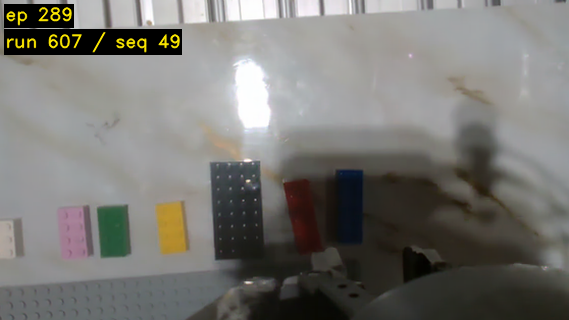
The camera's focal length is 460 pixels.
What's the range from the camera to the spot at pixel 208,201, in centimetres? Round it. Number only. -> 30
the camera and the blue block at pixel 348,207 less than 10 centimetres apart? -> nope
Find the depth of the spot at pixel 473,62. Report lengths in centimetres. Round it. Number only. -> 30
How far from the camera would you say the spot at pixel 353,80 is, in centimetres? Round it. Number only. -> 30
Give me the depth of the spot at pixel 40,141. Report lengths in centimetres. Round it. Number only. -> 29
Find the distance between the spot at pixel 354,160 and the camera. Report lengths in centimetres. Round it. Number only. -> 30
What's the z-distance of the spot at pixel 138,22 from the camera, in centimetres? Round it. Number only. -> 29
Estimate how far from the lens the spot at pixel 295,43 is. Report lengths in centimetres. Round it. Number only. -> 30
